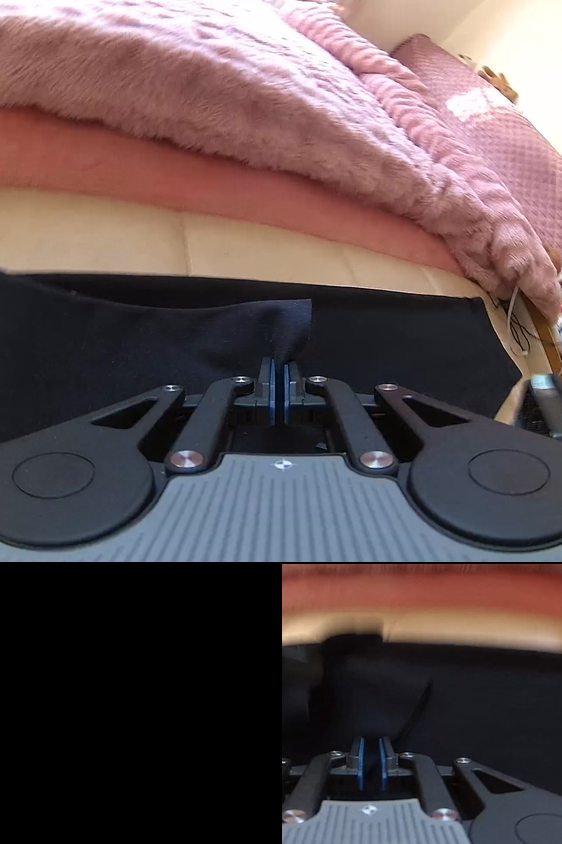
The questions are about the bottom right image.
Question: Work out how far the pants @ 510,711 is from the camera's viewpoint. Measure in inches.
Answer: approx. 7.3 inches

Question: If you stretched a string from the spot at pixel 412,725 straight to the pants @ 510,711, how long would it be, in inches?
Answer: approx. 2.9 inches

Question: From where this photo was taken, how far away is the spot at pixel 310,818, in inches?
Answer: approx. 2.1 inches

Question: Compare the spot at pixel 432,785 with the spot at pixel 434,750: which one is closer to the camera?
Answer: the spot at pixel 432,785

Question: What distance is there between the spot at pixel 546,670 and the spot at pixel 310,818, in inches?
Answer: approx. 8.1 inches

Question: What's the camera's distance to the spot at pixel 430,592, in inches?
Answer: approx. 13.1 inches

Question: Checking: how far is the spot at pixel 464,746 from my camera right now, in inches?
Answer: approx. 6.9 inches

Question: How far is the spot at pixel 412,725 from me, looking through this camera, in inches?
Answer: approx. 7.6 inches

